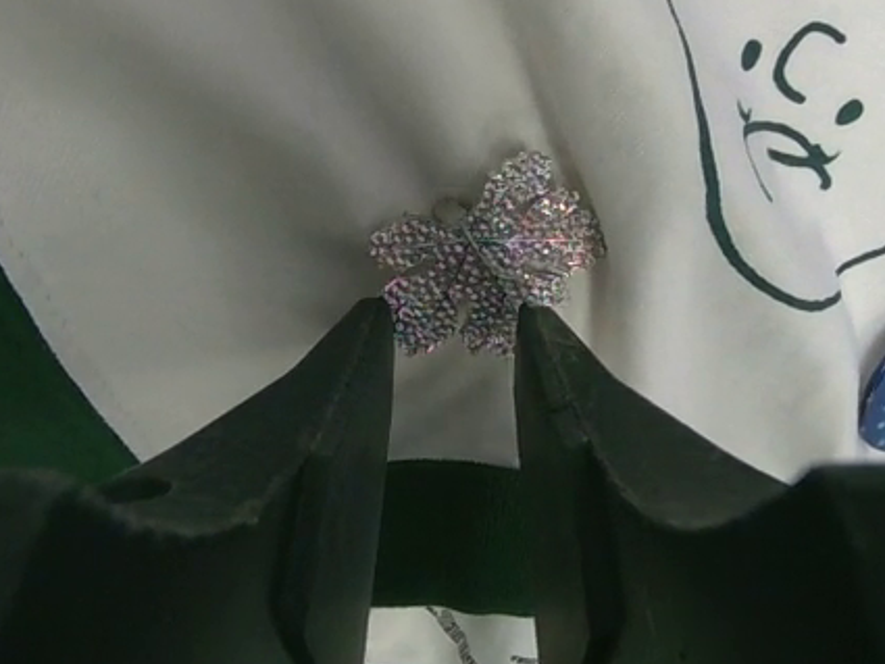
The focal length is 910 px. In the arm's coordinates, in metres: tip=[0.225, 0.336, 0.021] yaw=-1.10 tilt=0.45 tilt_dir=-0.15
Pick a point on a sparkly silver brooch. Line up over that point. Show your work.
Sparkly silver brooch: pixel (486, 257)
Spot straight below the gripper: (448, 306)
Gap right in the picture ≈ 0.005 m
Gap up in the picture ≈ 0.008 m
Picture right, in the arm's axes = (cos(yaw), sin(yaw)) = (cos(-1.10), sin(-1.10)) = (0.454, -0.891)
Picture up, in the arm's axes = (-sin(yaw), cos(yaw)) = (0.891, 0.454)
Move = gap right × picture right + gap up × picture up = 0.005 × (0.454, -0.891) + 0.008 × (0.891, 0.454) = (0.009, -0.001) m
New position = tip + move = (0.225, 0.336) + (0.009, -0.001) = (0.234, 0.335) m
Length of the move = √(0.009² + (-0.001)²) = 0.009 m
Lined up before the move (within 0.02 m)? 0.009 < 0.02, so yes
